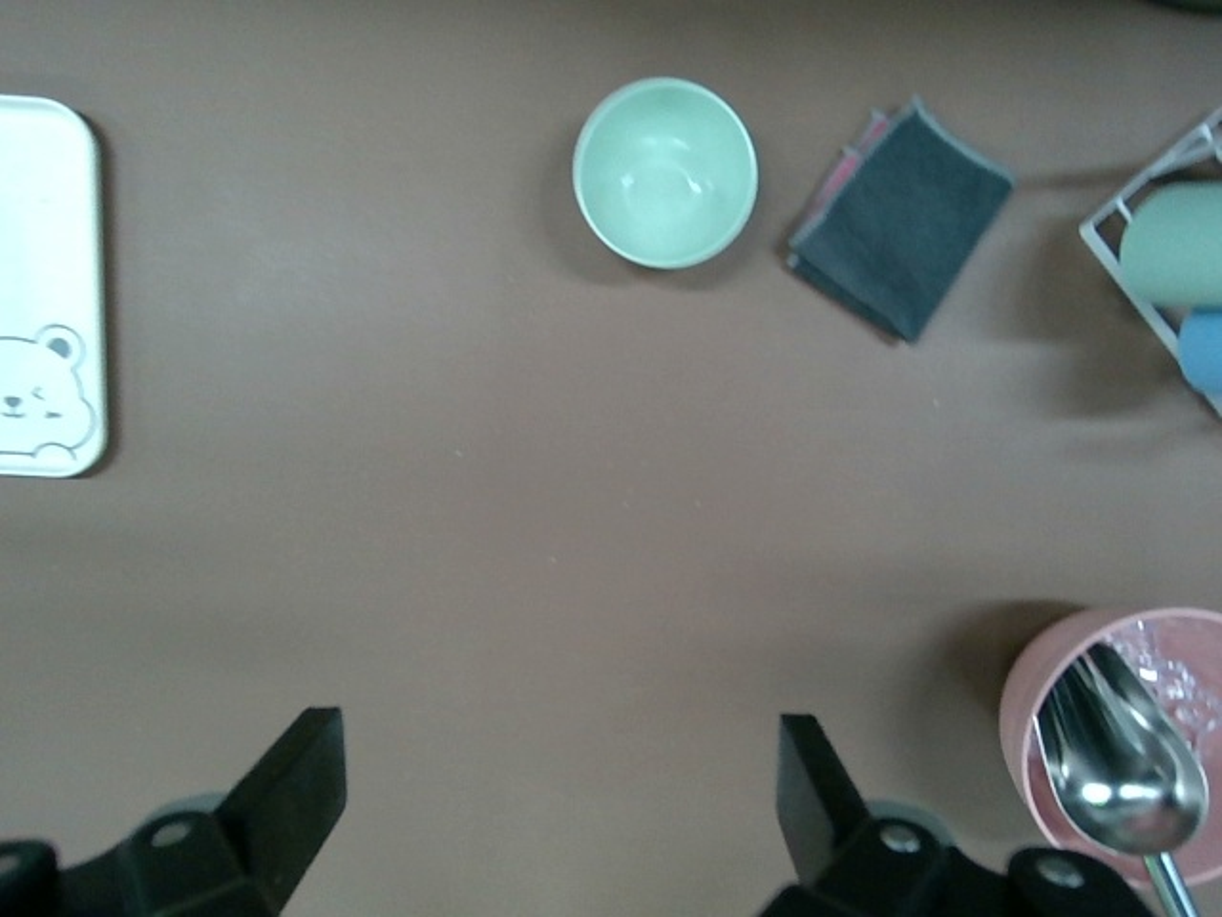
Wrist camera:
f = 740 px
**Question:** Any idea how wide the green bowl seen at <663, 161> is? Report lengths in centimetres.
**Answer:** 12.2 cm

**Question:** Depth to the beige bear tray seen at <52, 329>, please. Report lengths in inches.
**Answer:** 21.2 in

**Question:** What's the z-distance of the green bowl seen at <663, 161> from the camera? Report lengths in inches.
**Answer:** 20.6 in

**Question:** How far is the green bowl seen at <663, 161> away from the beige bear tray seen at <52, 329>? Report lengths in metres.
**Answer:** 0.463 m

